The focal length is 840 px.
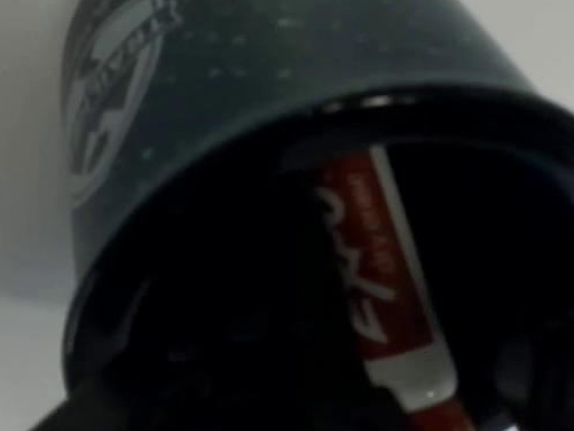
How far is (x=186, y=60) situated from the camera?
12.8 cm

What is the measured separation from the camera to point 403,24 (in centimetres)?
12.5

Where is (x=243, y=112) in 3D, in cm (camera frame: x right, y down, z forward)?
(-0.6, -1.4, 11.2)

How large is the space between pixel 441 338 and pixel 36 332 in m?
0.139

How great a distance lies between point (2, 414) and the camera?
0.272 metres

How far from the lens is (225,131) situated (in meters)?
0.111

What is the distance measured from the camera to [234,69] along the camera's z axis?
0.393ft

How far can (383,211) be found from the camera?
16.1cm

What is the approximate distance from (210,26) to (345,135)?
34mm

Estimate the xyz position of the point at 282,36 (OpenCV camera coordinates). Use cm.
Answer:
(-0.1, -2.6, 12.3)

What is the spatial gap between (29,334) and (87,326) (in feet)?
0.446

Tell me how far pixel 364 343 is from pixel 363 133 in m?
0.056

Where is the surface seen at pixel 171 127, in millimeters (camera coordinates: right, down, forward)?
(-17, -13, 119)

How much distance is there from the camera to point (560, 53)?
0.231m

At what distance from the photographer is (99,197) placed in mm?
126

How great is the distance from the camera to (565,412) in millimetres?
121

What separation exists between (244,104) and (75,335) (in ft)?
0.146

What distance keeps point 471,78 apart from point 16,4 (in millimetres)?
111
